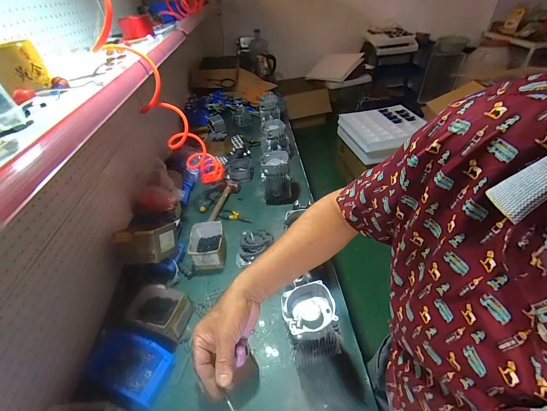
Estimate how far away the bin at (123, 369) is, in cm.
68.0
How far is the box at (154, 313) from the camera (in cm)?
76.9
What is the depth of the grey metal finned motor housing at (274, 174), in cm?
114.7
